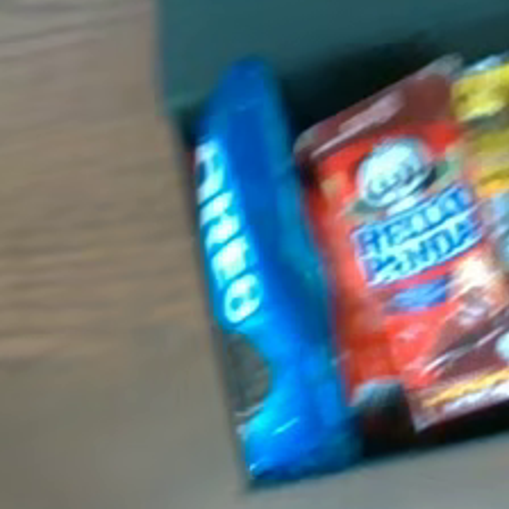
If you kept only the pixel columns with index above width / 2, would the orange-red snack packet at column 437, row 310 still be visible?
Yes
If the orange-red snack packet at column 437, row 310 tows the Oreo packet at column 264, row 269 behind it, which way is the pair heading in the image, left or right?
Right
